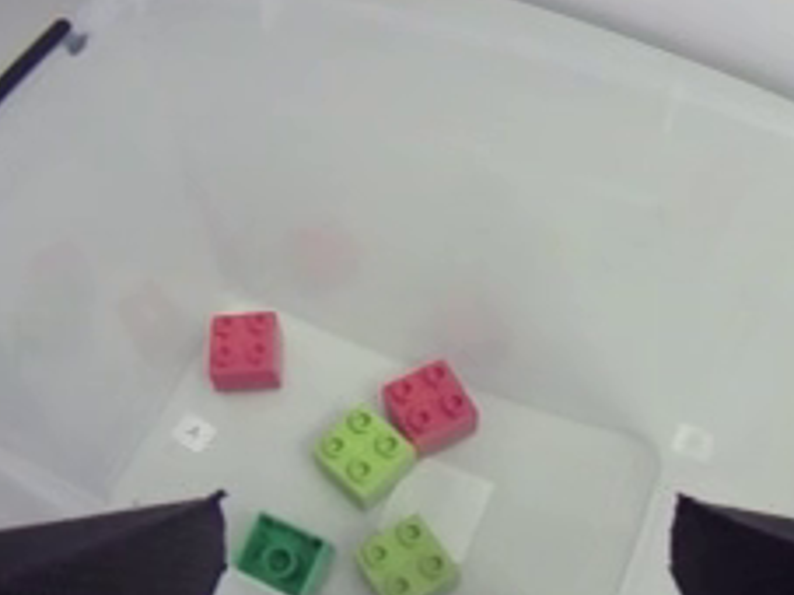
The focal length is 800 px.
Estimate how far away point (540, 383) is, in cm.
34.9
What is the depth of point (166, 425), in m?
0.362
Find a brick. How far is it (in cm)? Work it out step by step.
Location: (365, 449)
Opposite edges: (331, 424), (393, 486)
Size in the image = √((393 - 331)² + (486 - 424)²) = 88 px
True size ≈ 3.8 cm
Depth = focal length · true size / size in the image = 800 · 3.8 / 88 = 34.5 cm
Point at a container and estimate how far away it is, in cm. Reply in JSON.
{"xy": [421, 40], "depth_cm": 24.5}
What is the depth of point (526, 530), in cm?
33.3
